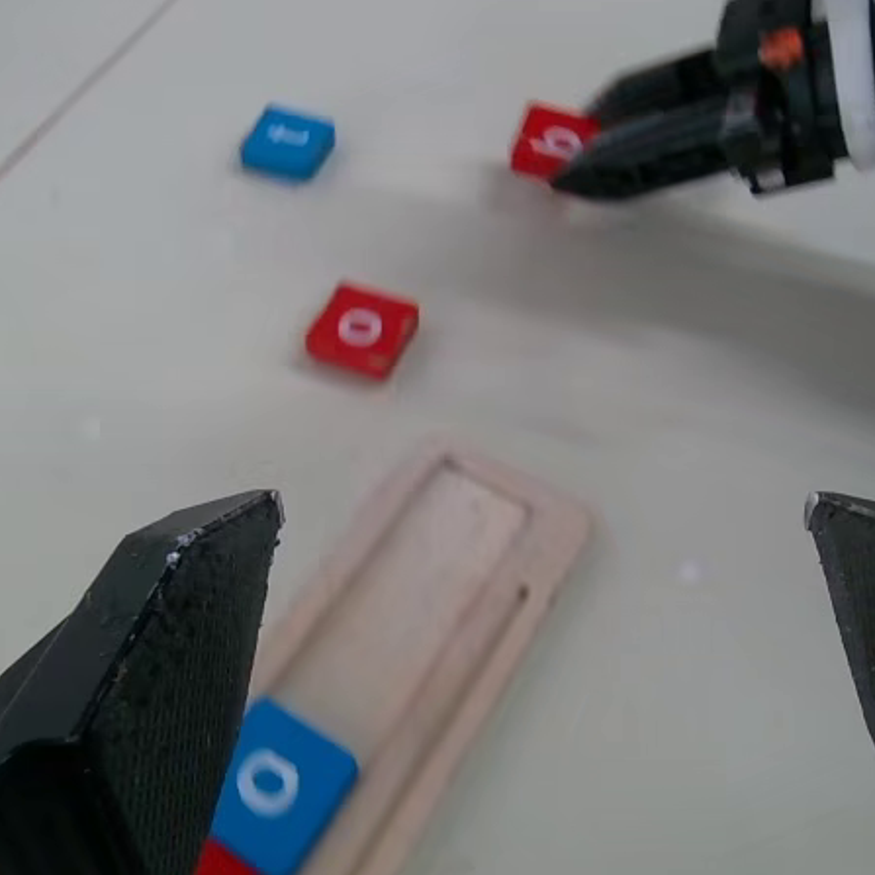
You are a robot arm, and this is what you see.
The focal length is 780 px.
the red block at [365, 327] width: 1 inch
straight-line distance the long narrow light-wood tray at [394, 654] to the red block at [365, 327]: 4 inches
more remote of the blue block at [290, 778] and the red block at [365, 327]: The red block
